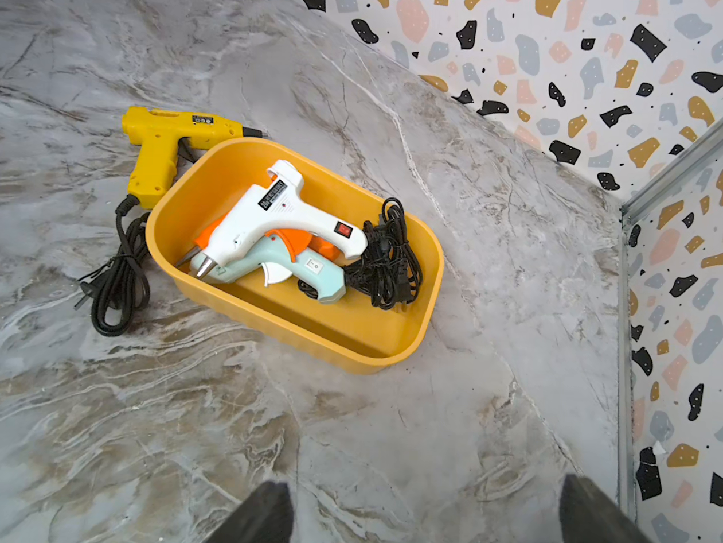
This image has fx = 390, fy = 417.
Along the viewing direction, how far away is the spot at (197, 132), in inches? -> Approximately 17.5in.
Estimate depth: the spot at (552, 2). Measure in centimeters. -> 51.3cm.
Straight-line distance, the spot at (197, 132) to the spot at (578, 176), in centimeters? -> About 61.4cm, straight-line.
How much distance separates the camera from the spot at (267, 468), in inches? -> It's 12.9in away.
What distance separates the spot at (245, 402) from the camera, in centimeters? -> That's 35.0cm.
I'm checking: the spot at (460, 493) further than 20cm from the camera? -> yes
